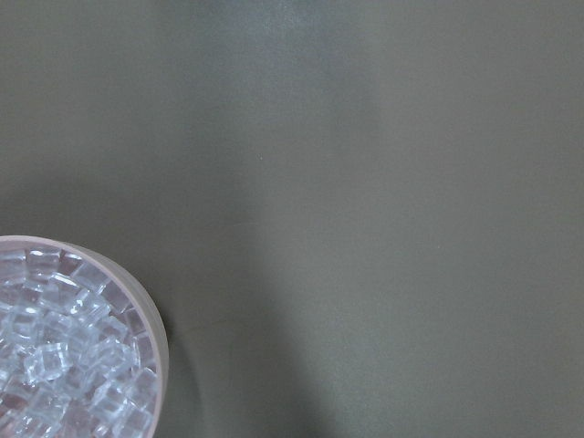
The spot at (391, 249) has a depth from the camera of 14.7 in.
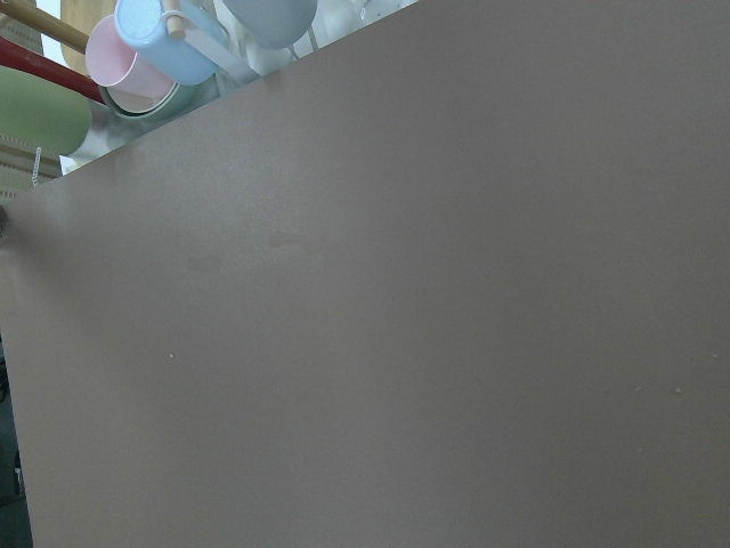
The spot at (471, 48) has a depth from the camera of 16.1 in.
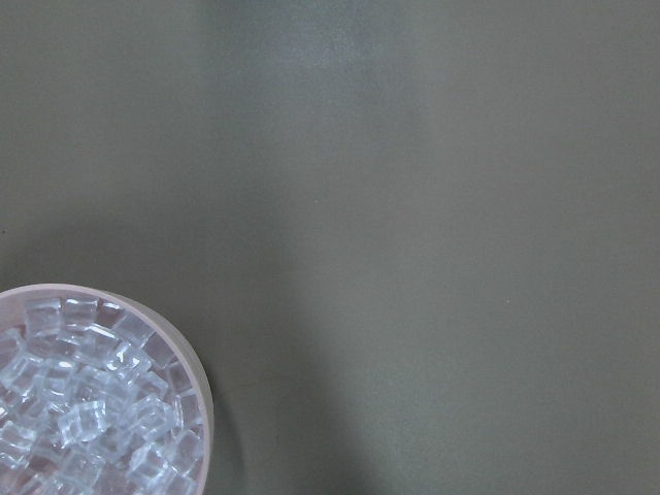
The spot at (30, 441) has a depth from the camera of 13.5 in.
